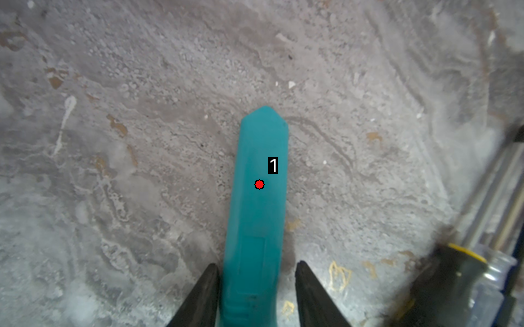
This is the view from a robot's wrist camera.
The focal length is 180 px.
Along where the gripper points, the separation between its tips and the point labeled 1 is 0.012 metres.
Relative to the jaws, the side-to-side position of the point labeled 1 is 0.002 metres to the right.
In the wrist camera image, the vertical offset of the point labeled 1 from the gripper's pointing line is 0.043 metres up.
